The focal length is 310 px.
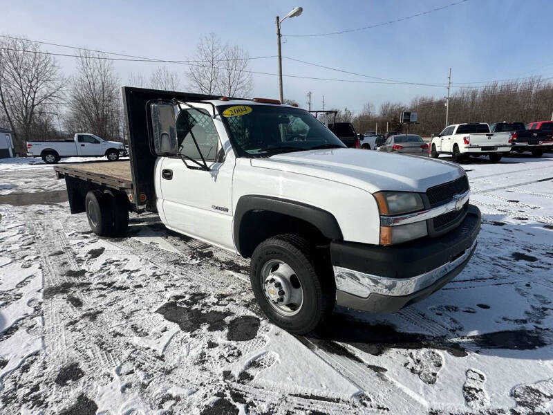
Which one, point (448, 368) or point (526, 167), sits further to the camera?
point (526, 167)

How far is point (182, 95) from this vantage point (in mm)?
4461

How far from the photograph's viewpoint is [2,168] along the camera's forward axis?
19.1m

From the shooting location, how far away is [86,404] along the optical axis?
77.4 inches

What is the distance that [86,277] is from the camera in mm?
3820

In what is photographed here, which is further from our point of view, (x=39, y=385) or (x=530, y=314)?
(x=530, y=314)

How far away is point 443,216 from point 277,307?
5.05 ft

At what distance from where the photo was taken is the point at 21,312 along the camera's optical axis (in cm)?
303

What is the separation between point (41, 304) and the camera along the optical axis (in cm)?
318

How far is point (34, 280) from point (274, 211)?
10.5 feet

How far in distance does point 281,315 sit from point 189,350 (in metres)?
0.79

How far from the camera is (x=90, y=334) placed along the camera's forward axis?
8.82ft

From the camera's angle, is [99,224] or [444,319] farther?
[99,224]

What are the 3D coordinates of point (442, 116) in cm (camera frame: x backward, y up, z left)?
(-6812, 1977, -3600)

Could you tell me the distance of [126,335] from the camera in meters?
2.67

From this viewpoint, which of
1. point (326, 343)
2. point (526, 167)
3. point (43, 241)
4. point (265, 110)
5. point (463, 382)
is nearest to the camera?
point (463, 382)

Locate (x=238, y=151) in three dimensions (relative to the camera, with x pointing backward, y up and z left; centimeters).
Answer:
(-298, 54, 37)

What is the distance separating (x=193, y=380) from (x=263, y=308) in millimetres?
842

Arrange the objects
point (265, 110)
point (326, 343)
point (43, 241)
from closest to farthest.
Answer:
1. point (326, 343)
2. point (265, 110)
3. point (43, 241)

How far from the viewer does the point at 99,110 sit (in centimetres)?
3578

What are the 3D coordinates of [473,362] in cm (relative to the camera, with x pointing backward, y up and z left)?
(-228, -113, -143)

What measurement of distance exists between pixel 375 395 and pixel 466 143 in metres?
14.8

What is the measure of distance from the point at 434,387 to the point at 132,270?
3.45 metres
